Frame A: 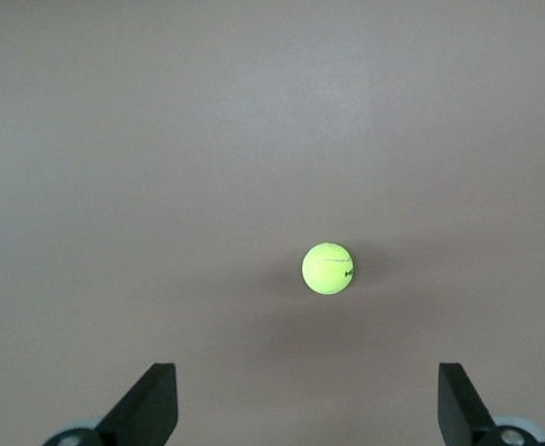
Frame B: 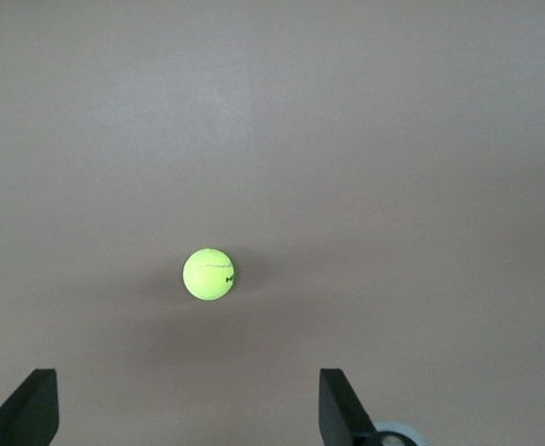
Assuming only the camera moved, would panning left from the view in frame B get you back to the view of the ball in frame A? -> yes
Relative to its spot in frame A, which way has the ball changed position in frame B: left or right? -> left
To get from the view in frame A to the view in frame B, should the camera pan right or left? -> right
